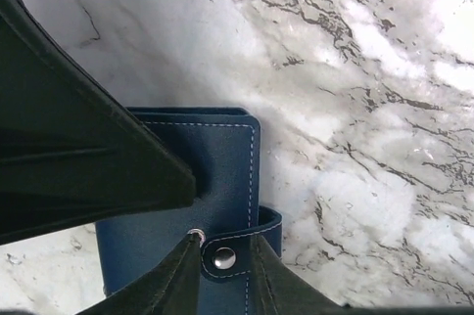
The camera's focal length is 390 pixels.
Say how far the tool tip is from the navy card holder near (215, 141). Roughly is fine. Write numbers in words. Forty millimetres
